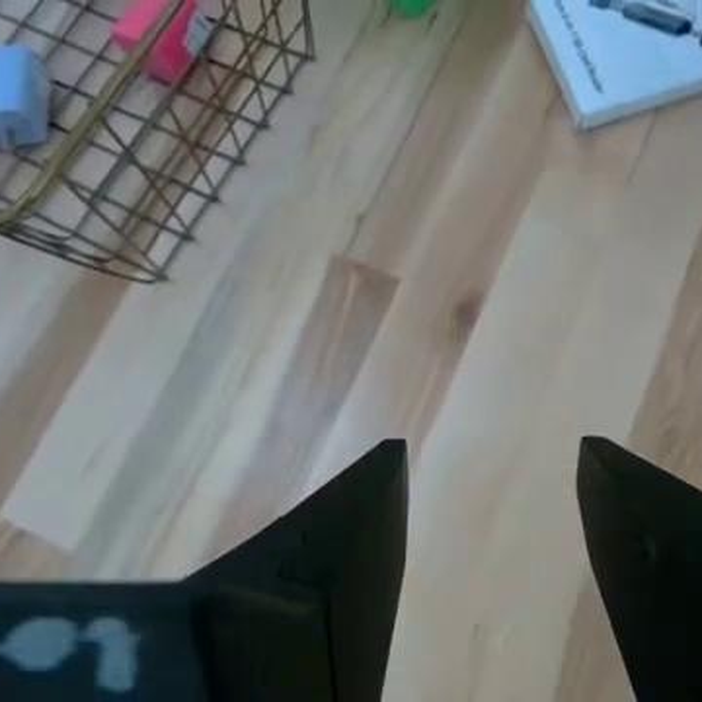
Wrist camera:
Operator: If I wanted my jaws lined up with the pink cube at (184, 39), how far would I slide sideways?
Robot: Close to 5.9 in left.
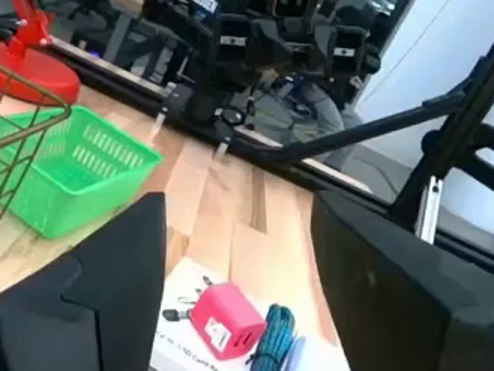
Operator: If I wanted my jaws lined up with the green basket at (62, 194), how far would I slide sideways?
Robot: Close to 4.5 in left.
